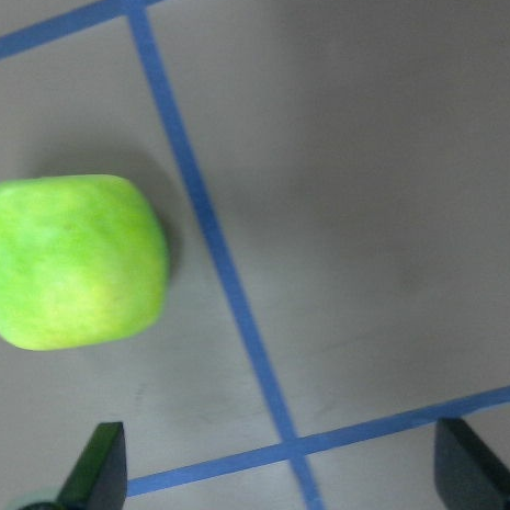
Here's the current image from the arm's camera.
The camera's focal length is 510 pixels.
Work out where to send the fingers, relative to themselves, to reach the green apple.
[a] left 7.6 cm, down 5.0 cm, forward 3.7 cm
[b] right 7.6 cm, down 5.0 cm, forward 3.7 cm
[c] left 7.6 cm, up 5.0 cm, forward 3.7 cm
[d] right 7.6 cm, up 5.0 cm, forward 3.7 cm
[c] left 7.6 cm, up 5.0 cm, forward 3.7 cm
